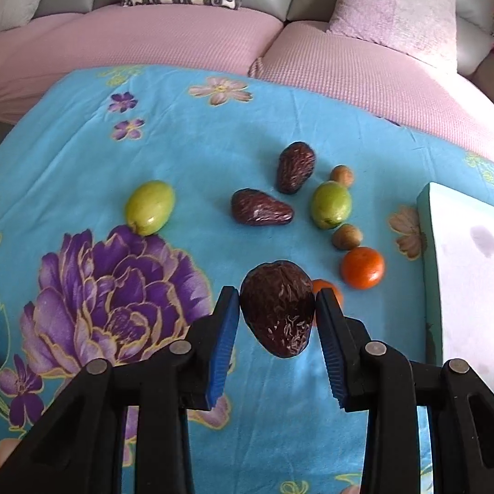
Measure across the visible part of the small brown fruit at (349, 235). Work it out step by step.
Real span ≈ 2.5 cm
Endpoints: (337, 248), (357, 228)
Apparent span = √((357 − 337)² + (248 − 228)²) = 28 px
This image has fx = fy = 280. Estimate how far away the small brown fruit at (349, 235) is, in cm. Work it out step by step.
Depth = focal length × real span ÷ apparent span = 280 × 2.5 ÷ 28 = 25.0 cm
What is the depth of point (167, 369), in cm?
6.5
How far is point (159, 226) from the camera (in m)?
0.220
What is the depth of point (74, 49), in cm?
42.9
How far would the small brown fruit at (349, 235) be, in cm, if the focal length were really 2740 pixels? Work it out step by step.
Depth = focal length × real span ÷ apparent span = 2740 × 2.5 ÷ 28 = 244.6 cm
